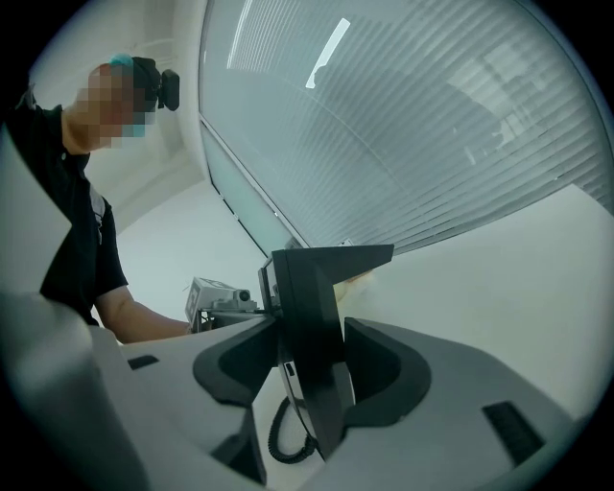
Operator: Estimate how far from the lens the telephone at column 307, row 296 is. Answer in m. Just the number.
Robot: 0.086
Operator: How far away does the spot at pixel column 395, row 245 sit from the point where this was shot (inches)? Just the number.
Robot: 17.6
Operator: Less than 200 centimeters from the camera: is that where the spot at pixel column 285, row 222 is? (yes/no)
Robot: Yes
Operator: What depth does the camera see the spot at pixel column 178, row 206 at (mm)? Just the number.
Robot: 1418
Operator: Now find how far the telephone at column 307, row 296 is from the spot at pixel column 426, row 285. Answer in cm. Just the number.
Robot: 31.0
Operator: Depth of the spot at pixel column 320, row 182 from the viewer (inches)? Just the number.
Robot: 20.3
